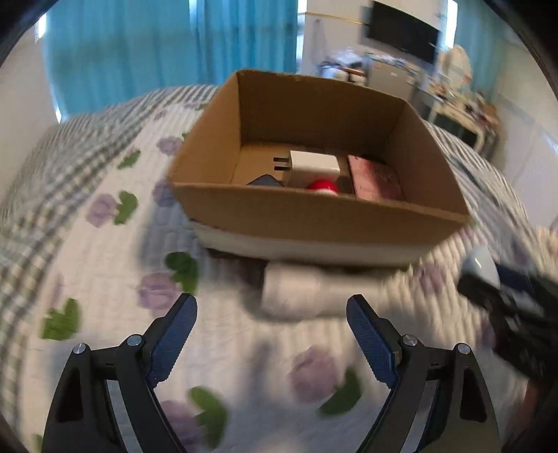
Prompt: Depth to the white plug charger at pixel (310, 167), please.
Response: About 7.7 in

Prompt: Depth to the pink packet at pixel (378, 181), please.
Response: About 8.5 in

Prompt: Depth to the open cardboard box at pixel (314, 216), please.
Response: About 4.6 in

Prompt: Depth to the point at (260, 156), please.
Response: About 10.3 in

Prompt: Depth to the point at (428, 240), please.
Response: About 5.2 in

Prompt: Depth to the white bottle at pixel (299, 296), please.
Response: About 6.0 in

